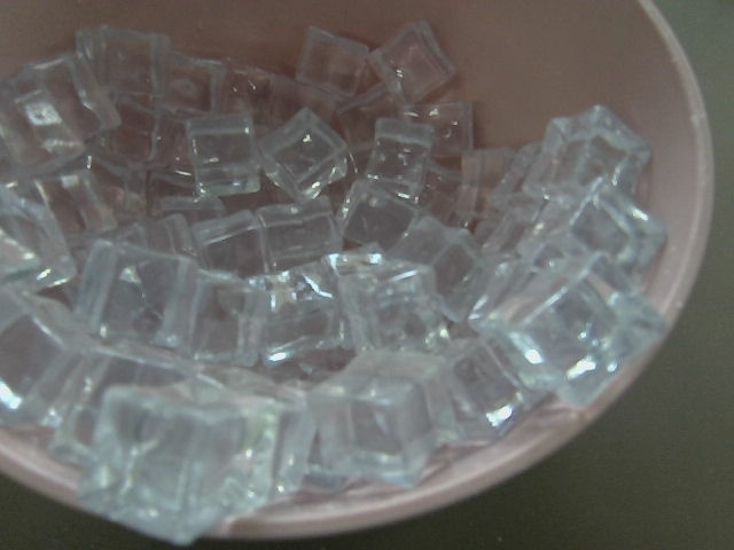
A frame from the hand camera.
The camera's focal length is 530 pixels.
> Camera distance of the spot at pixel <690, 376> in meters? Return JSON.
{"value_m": 0.202}
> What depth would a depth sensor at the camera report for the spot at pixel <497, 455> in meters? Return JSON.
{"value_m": 0.105}
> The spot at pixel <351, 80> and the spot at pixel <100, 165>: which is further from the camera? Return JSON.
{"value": "spot at pixel <351, 80>"}
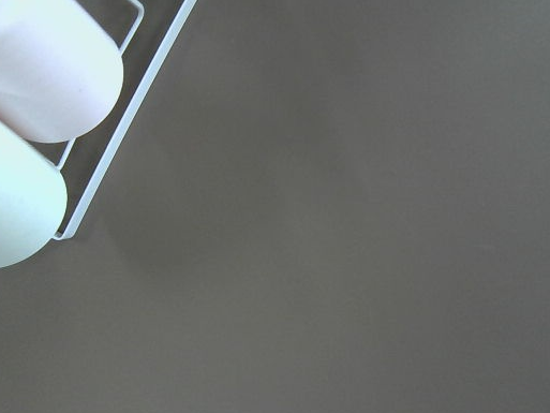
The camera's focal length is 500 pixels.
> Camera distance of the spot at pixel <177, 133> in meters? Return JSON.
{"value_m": 0.379}
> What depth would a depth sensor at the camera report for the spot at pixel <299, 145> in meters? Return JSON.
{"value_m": 0.369}
